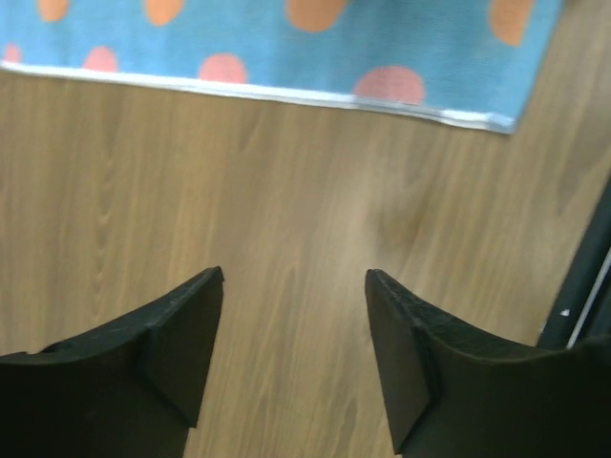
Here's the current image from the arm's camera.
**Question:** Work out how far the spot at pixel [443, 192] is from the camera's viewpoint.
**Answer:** around 25.1cm

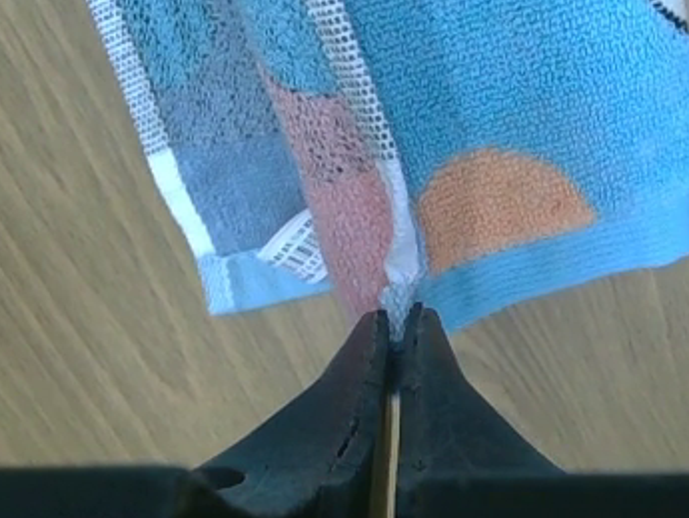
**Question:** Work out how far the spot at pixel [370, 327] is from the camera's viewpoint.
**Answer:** around 13.2cm

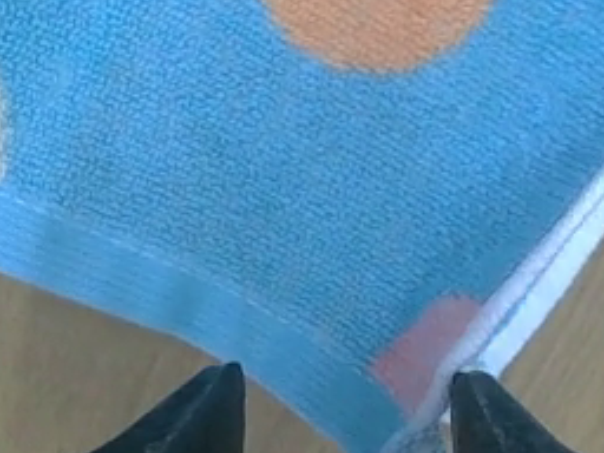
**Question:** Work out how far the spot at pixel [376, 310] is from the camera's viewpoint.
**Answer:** around 18.5cm

